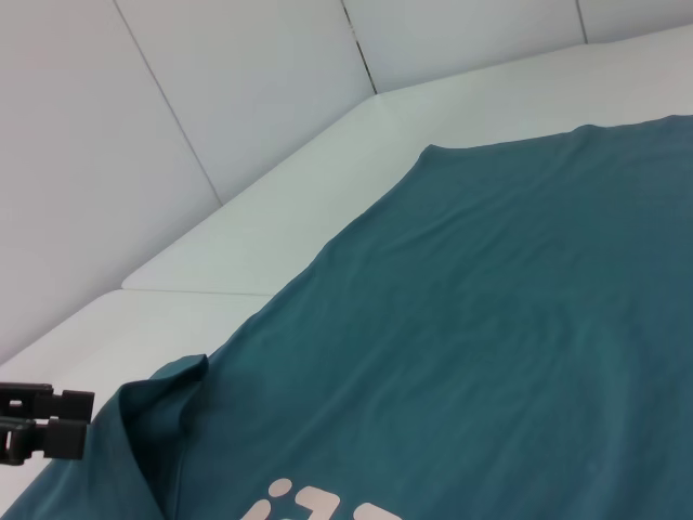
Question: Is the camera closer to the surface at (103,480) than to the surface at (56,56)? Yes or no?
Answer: yes

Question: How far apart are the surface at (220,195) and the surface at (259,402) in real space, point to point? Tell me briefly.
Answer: Approximately 57.8 centimetres.

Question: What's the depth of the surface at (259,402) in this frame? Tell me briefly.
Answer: About 45.9 centimetres from the camera.

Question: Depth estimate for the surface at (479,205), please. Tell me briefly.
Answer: It's about 59.5 centimetres away.

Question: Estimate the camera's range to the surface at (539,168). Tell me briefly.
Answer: The camera is 61.0 centimetres from the surface at (539,168).

